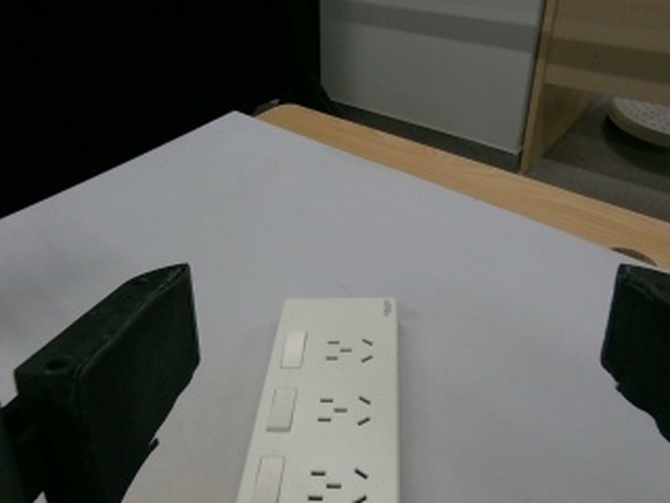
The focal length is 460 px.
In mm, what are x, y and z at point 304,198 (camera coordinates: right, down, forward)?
(-32, -57, 493)

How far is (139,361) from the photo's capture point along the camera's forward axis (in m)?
0.074

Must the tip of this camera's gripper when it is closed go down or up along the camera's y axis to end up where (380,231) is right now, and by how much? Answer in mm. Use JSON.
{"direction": "up", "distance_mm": 25}

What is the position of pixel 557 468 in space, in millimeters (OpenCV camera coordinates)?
(127, 124, 252)

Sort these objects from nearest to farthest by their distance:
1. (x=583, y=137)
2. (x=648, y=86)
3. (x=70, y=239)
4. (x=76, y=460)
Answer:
(x=76, y=460), (x=70, y=239), (x=648, y=86), (x=583, y=137)

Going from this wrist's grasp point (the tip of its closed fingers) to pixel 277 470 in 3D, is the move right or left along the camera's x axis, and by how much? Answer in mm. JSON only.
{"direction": "left", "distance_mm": 45}

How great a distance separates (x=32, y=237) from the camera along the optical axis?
1.603 feet

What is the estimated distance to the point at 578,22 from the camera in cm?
125.6

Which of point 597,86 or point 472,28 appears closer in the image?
point 597,86

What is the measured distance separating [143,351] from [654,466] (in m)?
0.291

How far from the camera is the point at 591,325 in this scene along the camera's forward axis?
32.4cm

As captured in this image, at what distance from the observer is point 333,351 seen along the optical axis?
30.4cm

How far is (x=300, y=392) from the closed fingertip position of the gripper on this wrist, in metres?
0.193

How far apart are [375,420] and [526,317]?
5.90 inches

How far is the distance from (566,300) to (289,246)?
24.2 cm

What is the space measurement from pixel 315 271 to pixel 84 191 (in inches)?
12.92

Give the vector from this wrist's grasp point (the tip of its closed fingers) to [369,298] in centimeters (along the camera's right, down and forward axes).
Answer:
(1.1, 2.8, 22.5)

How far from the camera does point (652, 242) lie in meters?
0.409

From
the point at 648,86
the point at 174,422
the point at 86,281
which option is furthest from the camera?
the point at 648,86

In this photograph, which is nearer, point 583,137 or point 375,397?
point 375,397

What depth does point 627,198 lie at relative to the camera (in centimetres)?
144.7

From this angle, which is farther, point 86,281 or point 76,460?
point 86,281

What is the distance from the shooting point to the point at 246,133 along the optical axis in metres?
0.632

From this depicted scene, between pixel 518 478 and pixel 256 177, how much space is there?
407 millimetres

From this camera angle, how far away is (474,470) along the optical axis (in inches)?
10.15

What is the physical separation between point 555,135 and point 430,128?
1.622 ft

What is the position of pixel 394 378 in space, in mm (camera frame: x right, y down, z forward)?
(38, 79, 283)
